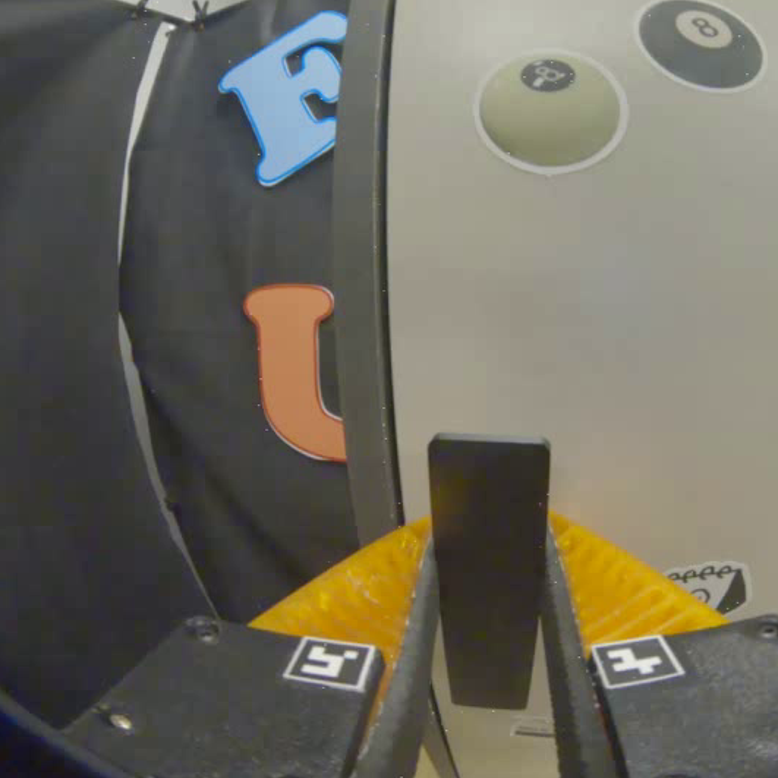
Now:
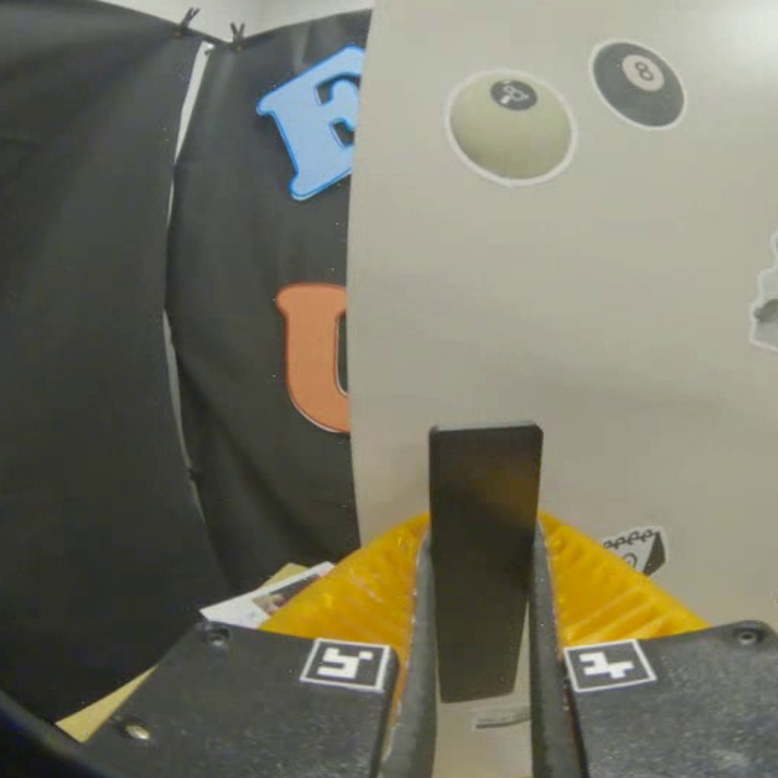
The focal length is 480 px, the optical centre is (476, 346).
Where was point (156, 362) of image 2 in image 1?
[118, 380]
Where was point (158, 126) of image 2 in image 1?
[112, 116]
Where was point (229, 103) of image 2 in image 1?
[189, 86]
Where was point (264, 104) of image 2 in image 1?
[226, 82]
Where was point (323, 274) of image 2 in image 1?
[297, 273]
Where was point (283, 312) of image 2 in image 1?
[253, 320]
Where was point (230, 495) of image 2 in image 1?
[212, 524]
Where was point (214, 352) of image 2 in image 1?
[181, 366]
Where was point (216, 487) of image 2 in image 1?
[196, 515]
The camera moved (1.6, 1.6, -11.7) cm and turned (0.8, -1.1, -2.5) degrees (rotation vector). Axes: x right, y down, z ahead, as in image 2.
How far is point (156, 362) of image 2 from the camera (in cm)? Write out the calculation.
Match in image 1: (118, 380)
Lens distortion: too large to triangulate
Estimated depth ≈ 81.6 cm
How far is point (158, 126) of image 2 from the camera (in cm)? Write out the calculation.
Match in image 1: (112, 116)
Lens distortion: too large to triangulate
Estimated depth ≈ 75.8 cm
